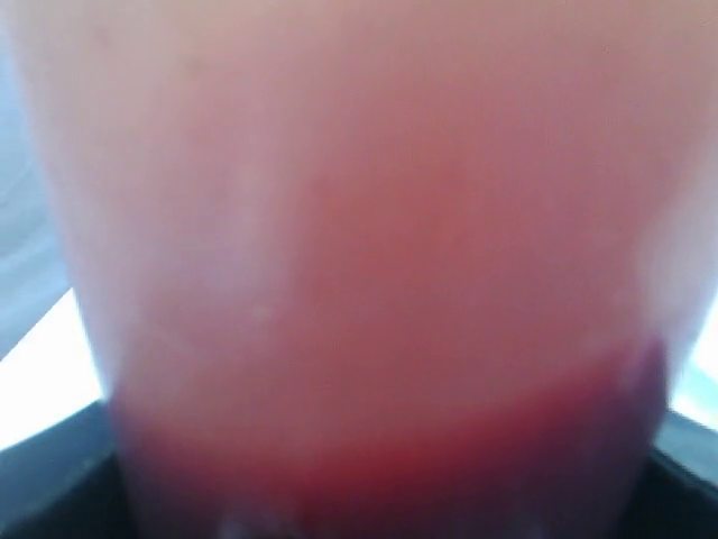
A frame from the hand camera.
(1) The spot at pixel column 56, row 386 and the spot at pixel column 662, row 521: which one is nearer to the camera?
Solution: The spot at pixel column 662, row 521 is closer.
(2) What distance is the spot at pixel column 65, row 320 from the camera at?
Solution: Estimated at 404 millimeters.
(3) does the spot at pixel column 43, row 347 sit closer to the lens than the spot at pixel column 67, row 430 does
Answer yes or no.
Solution: no
(4) How far do you reckon the spot at pixel column 67, row 430 is from the spot at pixel column 56, row 386?
Solution: roughly 342 millimeters
(5) If I'm looking through this camera, how far away is the spot at pixel column 75, row 399?
Solution: Roughly 364 millimeters.
(6) Quick sanity check: the spot at pixel column 68, row 383 more than 200 millimeters out from the camera? Answer yes or no.
Solution: yes
